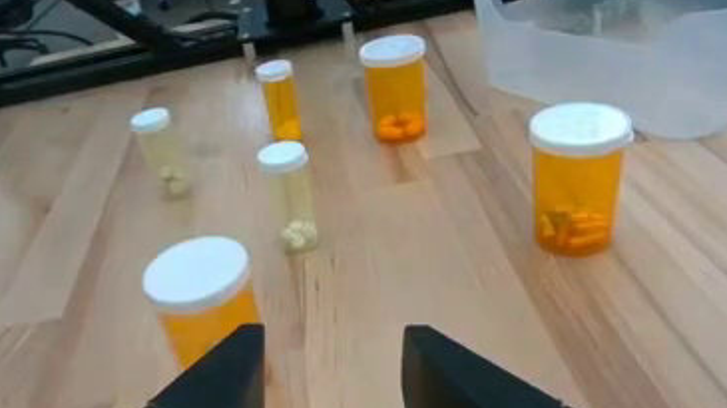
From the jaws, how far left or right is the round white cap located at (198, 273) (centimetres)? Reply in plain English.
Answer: The TCP must translate sideways to align with the round white cap located at (198, 273), by 4.6 cm left.
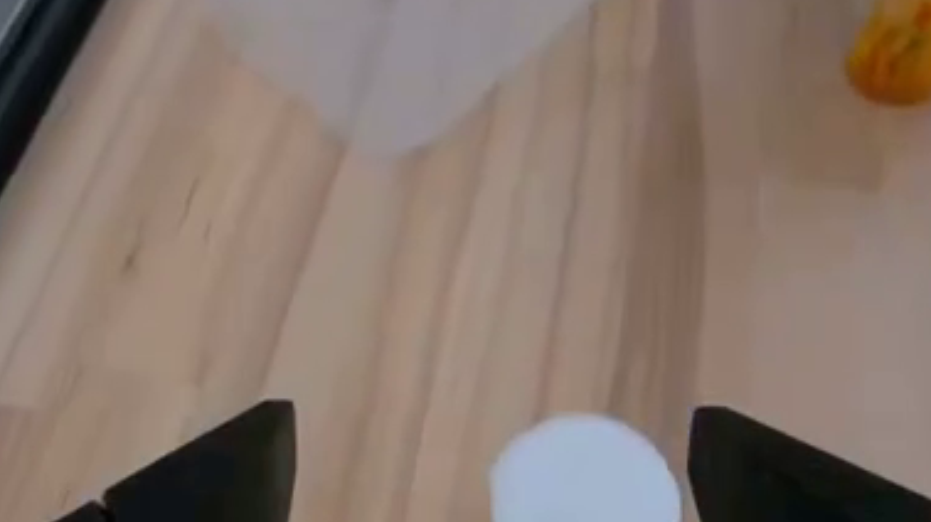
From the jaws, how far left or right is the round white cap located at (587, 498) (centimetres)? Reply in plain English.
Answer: The TCP must translate sideways to align with the round white cap located at (587, 498), by 2.5 cm right.
